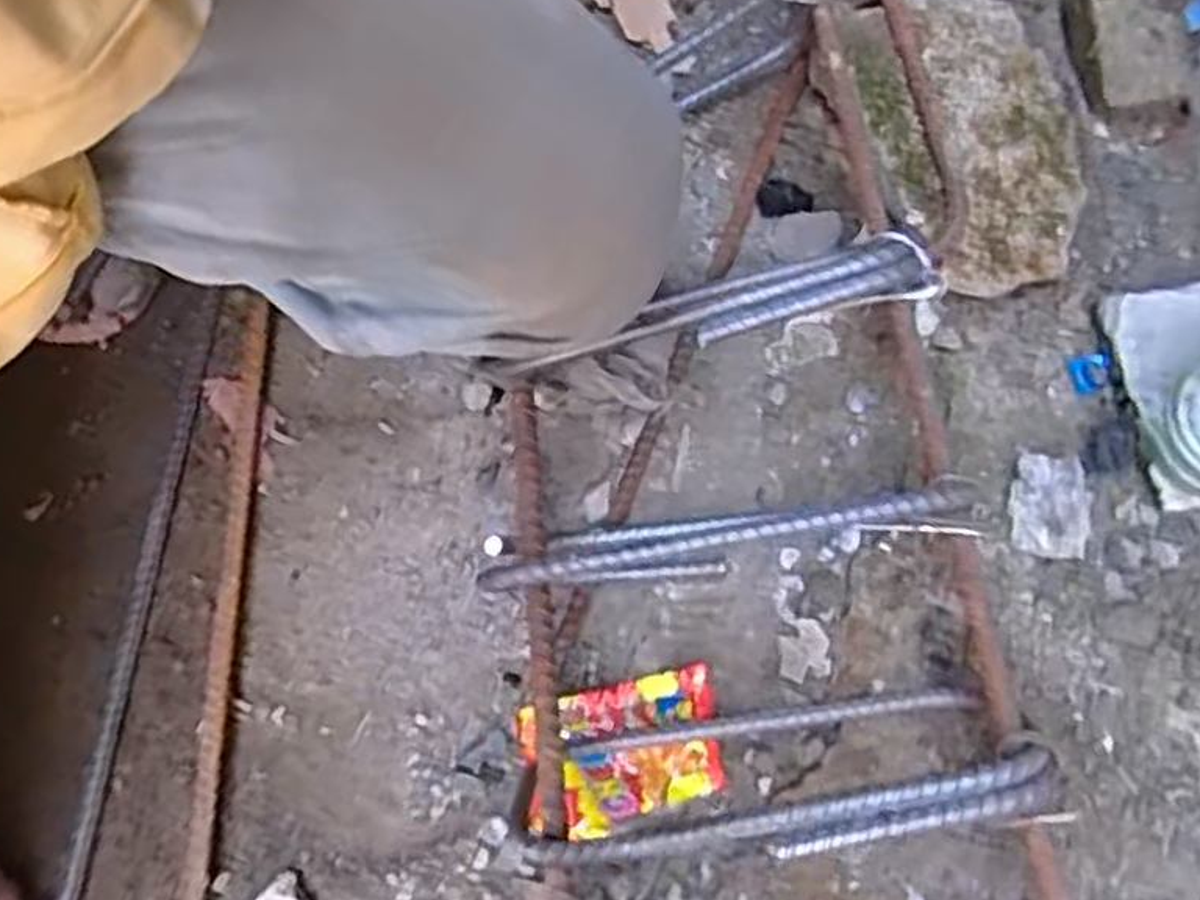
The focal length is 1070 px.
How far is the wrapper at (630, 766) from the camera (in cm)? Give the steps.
Opposite edges: (519, 754), (714, 704)
Real size ≈ 9.0 cm
Apparent size = sqrt((714 - 519)^2 + (754 - 704)^2) = 201 px
Distance = focal length * real size / apparent size = 1070 * 9.0 / 201 = 47.9 cm
